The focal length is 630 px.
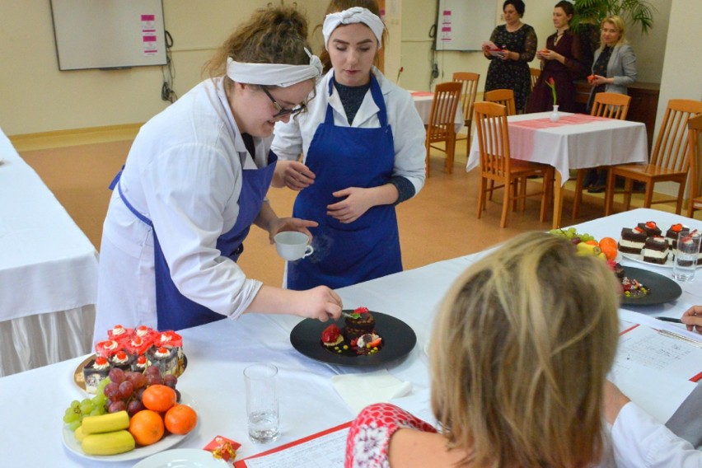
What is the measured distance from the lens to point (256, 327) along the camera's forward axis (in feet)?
5.40

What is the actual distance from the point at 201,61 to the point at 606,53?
5355 mm

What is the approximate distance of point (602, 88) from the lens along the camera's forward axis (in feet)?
21.2

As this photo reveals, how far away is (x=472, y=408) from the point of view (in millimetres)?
798

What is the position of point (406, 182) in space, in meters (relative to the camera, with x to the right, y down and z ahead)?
(0.19, -0.18, 2.20)

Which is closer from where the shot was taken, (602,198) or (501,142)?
(501,142)

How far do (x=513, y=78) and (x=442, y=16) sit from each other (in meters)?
3.58

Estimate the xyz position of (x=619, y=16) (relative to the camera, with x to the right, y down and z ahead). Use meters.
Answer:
(2.71, -2.19, 6.41)

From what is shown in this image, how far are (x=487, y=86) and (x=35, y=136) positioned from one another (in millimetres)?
5572

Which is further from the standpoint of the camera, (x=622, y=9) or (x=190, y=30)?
(x=190, y=30)

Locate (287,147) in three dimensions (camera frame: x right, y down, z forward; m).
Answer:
(-0.23, -0.31, 2.30)

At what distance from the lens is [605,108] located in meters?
5.92

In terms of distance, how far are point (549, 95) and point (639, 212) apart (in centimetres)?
435

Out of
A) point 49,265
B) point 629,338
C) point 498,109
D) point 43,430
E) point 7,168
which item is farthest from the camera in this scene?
point 498,109

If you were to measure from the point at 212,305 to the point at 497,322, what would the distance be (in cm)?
84

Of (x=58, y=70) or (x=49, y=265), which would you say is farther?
(x=58, y=70)

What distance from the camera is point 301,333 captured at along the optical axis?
5.18ft

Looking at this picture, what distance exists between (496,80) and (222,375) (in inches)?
238

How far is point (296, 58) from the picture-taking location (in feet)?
4.93

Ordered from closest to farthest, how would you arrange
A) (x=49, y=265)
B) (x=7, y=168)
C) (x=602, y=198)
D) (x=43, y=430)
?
(x=43, y=430) → (x=49, y=265) → (x=7, y=168) → (x=602, y=198)

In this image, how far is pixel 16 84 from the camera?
7.71m

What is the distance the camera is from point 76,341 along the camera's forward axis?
2230mm

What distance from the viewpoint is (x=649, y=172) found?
4.98 m
